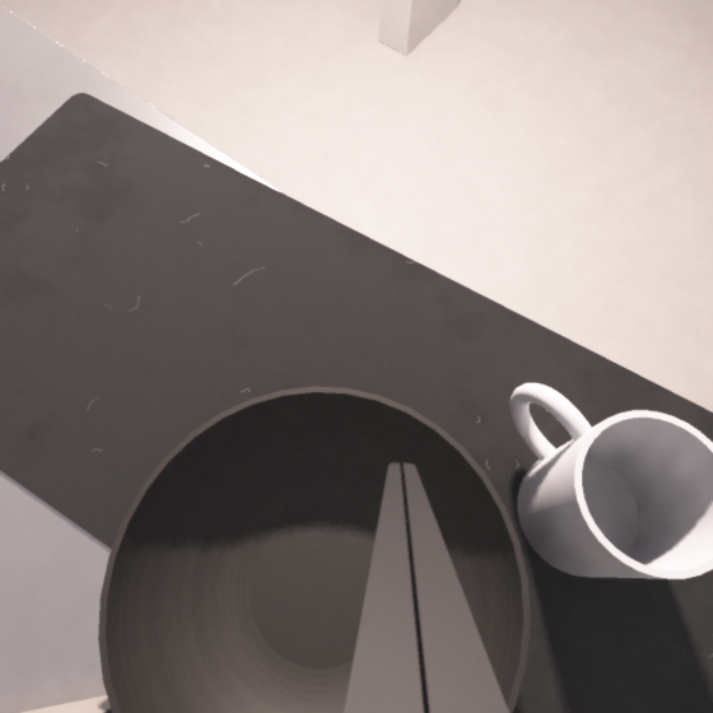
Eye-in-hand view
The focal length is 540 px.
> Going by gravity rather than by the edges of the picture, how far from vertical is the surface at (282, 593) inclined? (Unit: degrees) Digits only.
90
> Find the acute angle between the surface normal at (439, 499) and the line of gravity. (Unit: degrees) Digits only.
44
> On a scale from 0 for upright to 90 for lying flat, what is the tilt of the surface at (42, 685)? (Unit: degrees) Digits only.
90
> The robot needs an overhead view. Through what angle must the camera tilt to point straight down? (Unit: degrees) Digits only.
22
